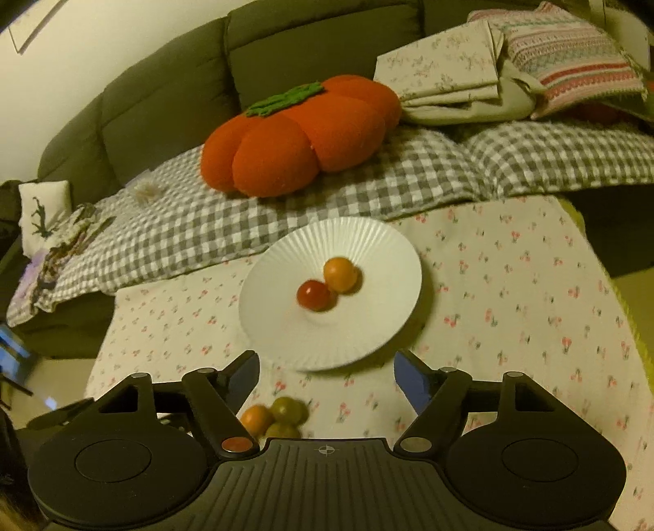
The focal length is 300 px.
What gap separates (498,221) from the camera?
14.07 inches

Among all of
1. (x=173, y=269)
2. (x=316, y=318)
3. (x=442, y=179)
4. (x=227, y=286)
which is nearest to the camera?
(x=316, y=318)

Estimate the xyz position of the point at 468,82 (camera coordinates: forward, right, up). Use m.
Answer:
(0.417, 0.252, 0.359)

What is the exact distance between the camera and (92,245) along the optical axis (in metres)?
0.648

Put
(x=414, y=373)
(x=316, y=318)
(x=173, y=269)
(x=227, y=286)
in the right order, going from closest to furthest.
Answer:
1. (x=414, y=373)
2. (x=316, y=318)
3. (x=227, y=286)
4. (x=173, y=269)

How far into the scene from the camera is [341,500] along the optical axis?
4.2cm

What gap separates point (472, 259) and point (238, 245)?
342mm

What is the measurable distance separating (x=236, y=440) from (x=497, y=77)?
1.983 feet

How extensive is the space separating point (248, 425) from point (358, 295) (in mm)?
190

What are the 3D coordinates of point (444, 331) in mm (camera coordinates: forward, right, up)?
(299, 121, -51)

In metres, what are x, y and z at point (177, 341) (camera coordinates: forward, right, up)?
(0.406, -0.223, -0.087)

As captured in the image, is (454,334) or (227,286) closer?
(454,334)

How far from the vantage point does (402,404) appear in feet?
0.862

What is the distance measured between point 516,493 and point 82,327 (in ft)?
3.440

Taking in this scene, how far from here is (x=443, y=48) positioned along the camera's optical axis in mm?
467

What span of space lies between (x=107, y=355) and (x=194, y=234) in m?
0.277

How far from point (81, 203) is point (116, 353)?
3.114ft

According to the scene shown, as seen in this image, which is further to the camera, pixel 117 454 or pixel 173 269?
pixel 173 269

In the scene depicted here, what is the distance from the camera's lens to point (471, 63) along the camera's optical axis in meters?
0.416

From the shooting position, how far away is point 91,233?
75.2 cm

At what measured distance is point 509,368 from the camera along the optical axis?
9.79 inches

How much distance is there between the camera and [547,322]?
0.261 m
